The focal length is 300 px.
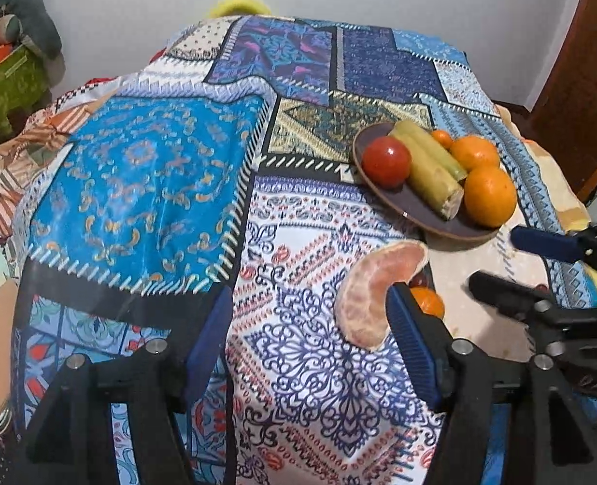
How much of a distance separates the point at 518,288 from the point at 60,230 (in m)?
0.33

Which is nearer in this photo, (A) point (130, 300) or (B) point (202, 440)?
(B) point (202, 440)

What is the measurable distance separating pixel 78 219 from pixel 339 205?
24.4 cm

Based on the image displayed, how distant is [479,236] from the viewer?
0.814 ft

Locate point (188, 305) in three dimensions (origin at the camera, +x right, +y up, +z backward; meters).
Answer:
(-0.076, -0.044, -0.194)

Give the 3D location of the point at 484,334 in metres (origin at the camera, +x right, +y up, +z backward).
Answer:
(0.158, -0.083, -0.212)

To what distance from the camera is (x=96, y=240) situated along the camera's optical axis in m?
0.21

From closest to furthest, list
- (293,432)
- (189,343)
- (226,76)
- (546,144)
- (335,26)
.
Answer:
(189,343) → (293,432) → (226,76) → (335,26) → (546,144)

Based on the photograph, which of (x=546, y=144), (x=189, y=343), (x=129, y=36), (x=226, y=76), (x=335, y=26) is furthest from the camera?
(x=546, y=144)

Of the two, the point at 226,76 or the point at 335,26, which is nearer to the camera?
the point at 226,76

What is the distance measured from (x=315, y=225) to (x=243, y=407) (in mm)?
162

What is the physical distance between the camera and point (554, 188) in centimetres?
34.1

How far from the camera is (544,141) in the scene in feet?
5.06

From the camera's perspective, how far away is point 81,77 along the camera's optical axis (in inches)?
39.13

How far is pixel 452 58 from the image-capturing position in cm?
49.7

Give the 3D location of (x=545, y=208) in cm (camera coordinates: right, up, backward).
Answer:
(35.1, 3.7, -31.3)

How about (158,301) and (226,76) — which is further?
(226,76)

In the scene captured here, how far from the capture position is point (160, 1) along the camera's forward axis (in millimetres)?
838

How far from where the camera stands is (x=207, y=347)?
0.289ft

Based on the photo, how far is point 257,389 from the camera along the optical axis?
16.2 centimetres

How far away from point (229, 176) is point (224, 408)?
0.645ft

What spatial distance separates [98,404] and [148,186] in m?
0.22

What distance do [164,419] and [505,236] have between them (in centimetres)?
35.3
